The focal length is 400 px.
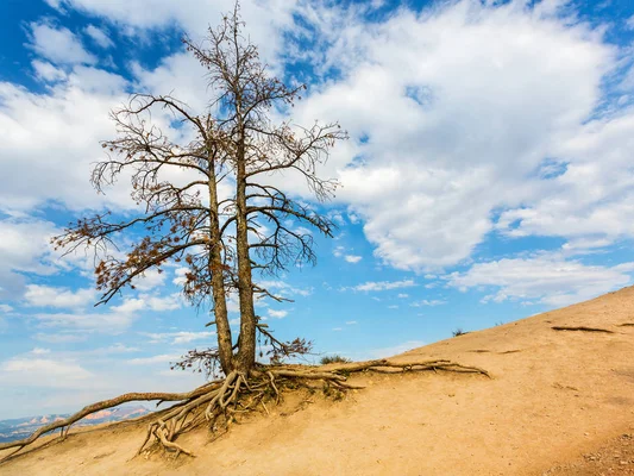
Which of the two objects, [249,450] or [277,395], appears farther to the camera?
[277,395]

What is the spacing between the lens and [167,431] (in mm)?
9742

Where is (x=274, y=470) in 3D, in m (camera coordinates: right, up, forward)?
(-0.84, -4.53, 7.70)

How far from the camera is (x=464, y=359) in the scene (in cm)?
1205

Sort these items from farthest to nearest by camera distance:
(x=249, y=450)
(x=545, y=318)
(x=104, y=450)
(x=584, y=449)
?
(x=545, y=318), (x=104, y=450), (x=249, y=450), (x=584, y=449)

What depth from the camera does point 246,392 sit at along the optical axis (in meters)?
11.1

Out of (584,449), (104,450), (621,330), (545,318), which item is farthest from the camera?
(545,318)

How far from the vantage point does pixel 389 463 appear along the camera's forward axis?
24.3 feet

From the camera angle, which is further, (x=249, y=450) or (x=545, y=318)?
(x=545, y=318)

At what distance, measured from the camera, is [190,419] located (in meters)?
10.9

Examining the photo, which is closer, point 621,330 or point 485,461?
point 485,461

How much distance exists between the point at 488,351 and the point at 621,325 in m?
4.22

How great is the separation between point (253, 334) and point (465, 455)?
6.71 m

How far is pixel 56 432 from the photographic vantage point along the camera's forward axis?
12.2 meters

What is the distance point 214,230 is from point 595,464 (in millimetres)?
10487

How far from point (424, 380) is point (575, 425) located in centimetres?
379

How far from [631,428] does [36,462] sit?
1374 cm

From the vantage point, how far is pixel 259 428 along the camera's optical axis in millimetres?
9524

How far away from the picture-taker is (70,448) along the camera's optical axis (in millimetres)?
10941

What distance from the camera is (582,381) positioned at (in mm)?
9701

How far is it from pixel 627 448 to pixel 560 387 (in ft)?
10.5

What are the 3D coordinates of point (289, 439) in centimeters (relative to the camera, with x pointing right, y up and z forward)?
(-62, -450, 882)

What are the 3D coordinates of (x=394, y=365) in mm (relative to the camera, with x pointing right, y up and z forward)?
(2242, -3732, 11619)
